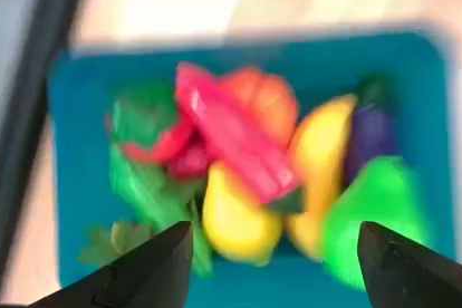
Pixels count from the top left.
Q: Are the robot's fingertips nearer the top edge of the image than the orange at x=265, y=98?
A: No.
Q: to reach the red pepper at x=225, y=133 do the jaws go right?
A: No.
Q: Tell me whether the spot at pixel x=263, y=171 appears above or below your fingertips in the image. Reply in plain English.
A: The spot at pixel x=263, y=171 appears above the fingertips in the image.
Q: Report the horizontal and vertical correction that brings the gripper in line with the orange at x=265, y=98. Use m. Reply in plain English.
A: Before approaching the orange at x=265, y=98, the arm must first move 0.001 m to the left and 0.030 m up.
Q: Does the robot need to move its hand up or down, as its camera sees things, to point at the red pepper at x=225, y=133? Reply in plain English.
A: For the jaws to point directly at the red pepper at x=225, y=133, the camera frame direction is up.
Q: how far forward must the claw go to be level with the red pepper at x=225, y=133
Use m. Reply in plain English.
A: Along the tool axis, the red pepper at x=225, y=133 sits beyond the tool tip by 0.065 m.
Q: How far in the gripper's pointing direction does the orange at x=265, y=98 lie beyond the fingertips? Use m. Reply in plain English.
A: The axial distance from the jaws to the orange at x=265, y=98 is 0.083 m.
